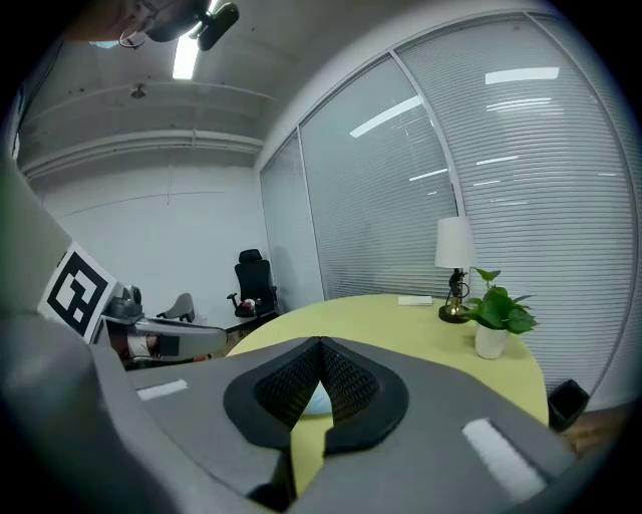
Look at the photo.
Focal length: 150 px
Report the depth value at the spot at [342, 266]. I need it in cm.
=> 116.8 cm
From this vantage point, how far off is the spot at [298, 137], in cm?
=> 127.4 cm
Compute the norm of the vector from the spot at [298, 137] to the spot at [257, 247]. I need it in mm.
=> 1600 mm
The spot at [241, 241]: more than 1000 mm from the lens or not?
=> yes
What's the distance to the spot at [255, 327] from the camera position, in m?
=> 1.979 m
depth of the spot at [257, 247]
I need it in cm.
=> 221.8 cm
